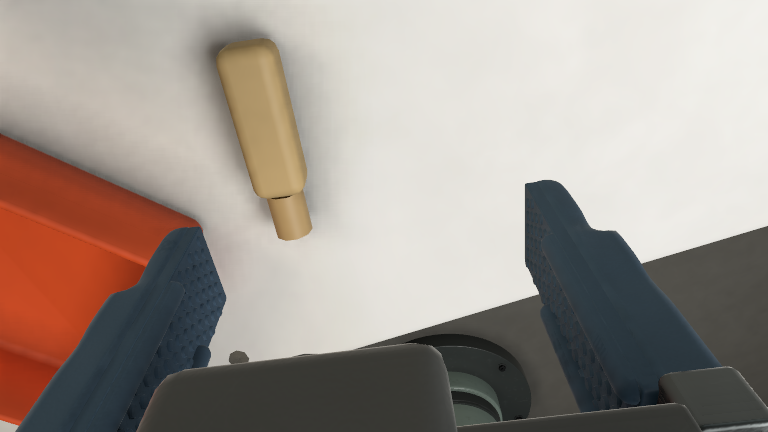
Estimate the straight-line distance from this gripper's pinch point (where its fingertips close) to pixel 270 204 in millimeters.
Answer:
176

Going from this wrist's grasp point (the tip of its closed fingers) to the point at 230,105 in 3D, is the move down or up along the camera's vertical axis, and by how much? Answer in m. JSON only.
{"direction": "up", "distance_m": 0.069}

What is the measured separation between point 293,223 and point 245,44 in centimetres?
10.8

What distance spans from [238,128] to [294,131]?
3.2cm

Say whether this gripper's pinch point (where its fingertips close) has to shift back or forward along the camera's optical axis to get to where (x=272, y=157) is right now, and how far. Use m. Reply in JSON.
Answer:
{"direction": "forward", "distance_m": 0.140}

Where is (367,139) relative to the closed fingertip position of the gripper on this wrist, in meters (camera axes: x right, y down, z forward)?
(-0.005, -0.056, 0.167)

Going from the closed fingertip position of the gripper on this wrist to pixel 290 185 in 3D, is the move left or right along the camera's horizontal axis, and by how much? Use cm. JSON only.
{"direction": "left", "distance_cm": 5.0}

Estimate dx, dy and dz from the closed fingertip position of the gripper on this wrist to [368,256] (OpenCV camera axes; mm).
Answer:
(-6, 20, 212)

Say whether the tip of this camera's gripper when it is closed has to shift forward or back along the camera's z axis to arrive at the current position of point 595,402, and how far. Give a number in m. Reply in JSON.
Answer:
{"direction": "back", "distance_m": 0.050}

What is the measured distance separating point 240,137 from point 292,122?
31 millimetres

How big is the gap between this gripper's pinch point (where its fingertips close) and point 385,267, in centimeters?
21.9

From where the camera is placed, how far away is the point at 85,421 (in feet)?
0.308

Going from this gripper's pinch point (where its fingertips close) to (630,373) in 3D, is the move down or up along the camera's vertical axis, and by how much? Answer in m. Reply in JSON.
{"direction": "down", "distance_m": 0.018}

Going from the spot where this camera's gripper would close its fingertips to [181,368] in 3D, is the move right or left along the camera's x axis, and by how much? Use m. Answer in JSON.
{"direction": "left", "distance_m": 0.045}

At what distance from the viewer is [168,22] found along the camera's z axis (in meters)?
0.288

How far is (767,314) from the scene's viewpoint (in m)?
1.359

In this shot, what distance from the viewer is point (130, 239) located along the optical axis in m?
0.301

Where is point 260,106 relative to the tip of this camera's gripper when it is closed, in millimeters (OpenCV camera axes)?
(-62, -68, 125)

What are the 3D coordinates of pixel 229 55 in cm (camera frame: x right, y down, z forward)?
(-8.0, -8.4, 27.1)

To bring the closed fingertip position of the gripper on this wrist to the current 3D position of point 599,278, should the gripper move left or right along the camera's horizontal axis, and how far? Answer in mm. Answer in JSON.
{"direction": "right", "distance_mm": 50}
